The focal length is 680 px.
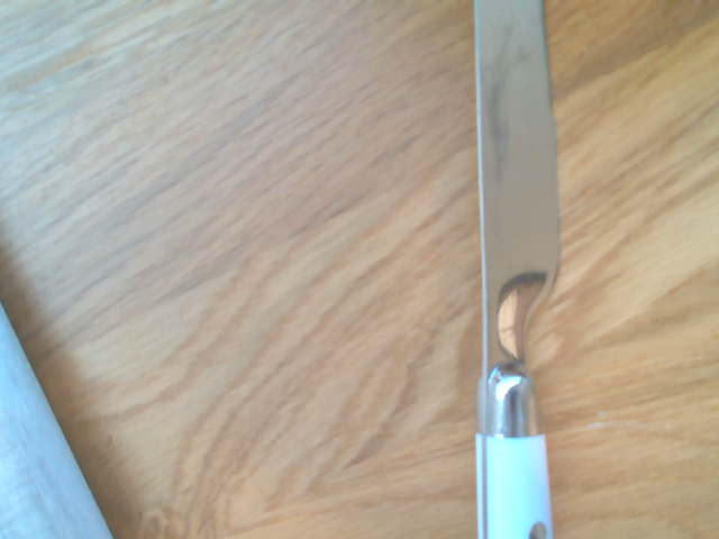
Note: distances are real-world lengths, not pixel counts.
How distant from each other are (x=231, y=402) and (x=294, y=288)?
0.032 metres

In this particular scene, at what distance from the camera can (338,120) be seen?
0.554 ft

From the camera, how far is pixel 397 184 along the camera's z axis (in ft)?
0.548

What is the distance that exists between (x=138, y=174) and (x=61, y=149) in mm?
21

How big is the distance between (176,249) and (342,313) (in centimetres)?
4.5

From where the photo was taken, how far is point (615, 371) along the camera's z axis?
0.523ft

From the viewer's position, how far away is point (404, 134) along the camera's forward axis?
0.548 ft

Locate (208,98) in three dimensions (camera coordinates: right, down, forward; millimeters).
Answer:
(-38, -41, 172)

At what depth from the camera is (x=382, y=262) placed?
167 mm

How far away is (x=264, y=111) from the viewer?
0.170 meters

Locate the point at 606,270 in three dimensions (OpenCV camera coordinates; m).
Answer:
(0.057, 0.002, 0.160)

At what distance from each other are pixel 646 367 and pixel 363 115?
9.0cm

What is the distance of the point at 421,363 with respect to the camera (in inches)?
6.51

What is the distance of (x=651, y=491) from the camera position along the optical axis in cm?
15.8

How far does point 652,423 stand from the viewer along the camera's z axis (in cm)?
15.9

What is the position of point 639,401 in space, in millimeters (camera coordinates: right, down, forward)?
(64, 32, 159)

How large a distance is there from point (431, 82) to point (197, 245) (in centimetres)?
7.1

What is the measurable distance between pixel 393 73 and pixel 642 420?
0.331 ft
